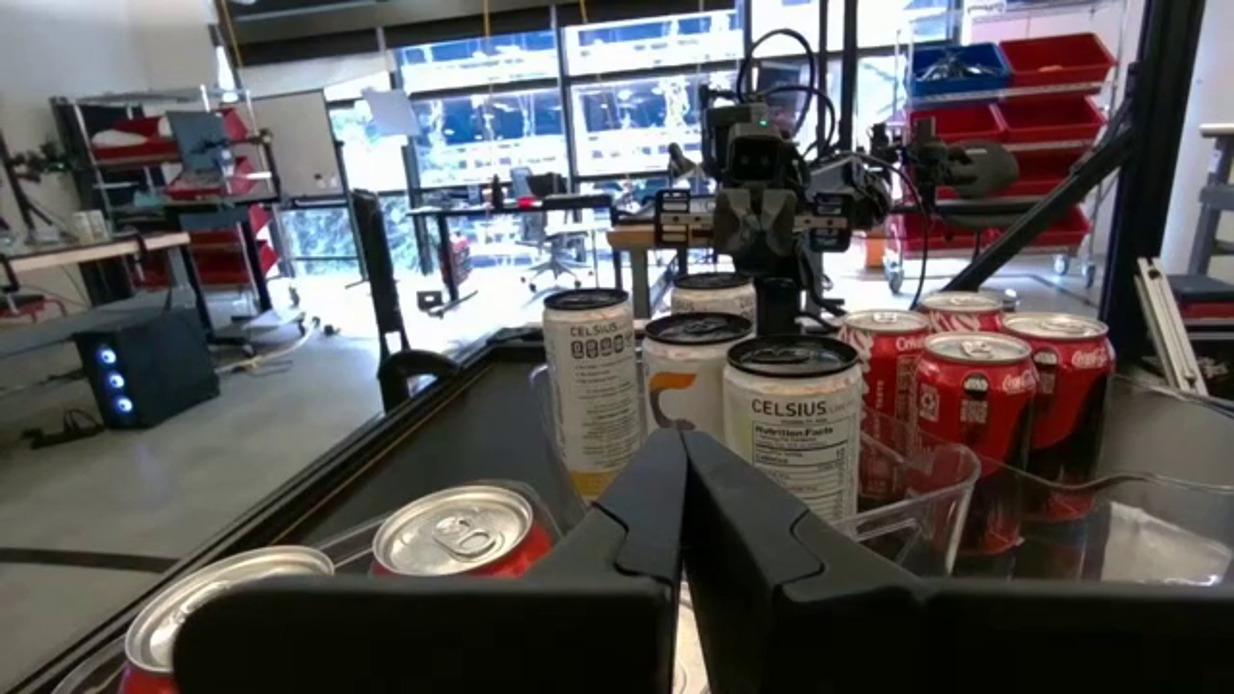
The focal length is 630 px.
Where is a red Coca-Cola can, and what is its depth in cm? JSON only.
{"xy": [465, 531], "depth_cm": 24.3}
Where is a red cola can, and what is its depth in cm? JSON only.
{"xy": [974, 388], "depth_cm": 35.2}
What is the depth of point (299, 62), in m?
4.115
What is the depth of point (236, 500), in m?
2.223
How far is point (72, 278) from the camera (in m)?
3.428
